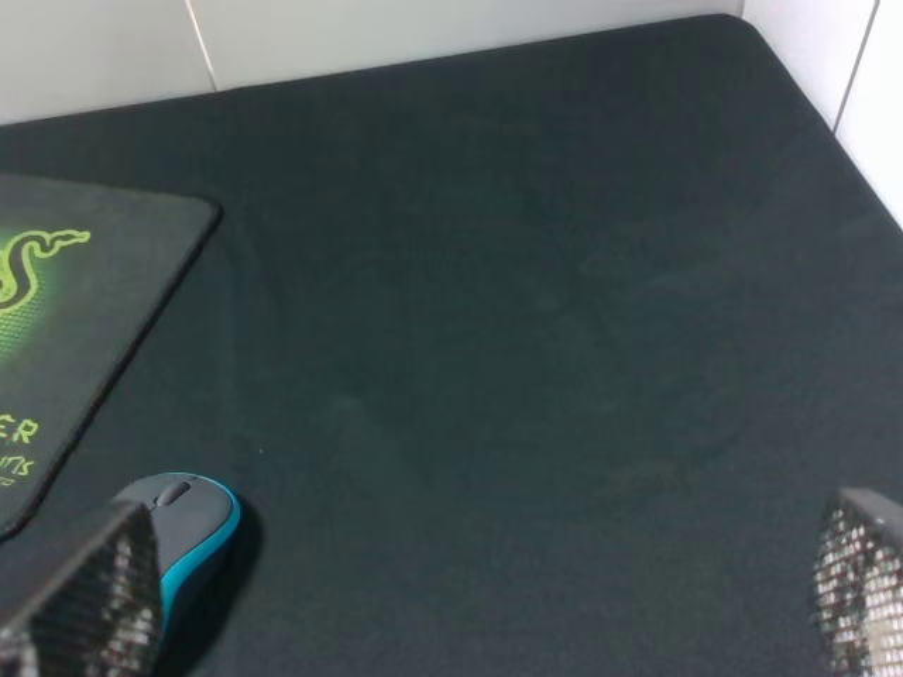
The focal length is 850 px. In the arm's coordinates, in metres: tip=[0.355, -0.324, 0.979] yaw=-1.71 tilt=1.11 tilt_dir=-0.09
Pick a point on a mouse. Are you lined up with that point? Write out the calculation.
Mouse: at (185, 515)
Spot straight below the gripper: below the picture
Gap right in the picture: about -0.142 m
Gap up in the picture: about 0.136 m
Picture right, in the arm's axes = (cos(yaw), sin(yaw)) = (cos(-1.71), sin(-1.71)) = (-0.139, -0.990)
Picture up, in the arm's axes = (-sin(yaw), cos(yaw)) = (0.990, -0.139)
Move = gap right * picture right + gap up * picture up = -0.142 * (-0.139, -0.990) + 0.136 * (0.990, -0.139) = (0.154, 0.122) m
Goal = tip + move = (0.355, -0.324) + (0.154, 0.122) = (0.509, -0.202) m
Length of the move = sqrt(0.154^2 + 0.122^2) = 0.196 m
Lined up (within 0.02 m)? 0.196 >= 0.02, so no
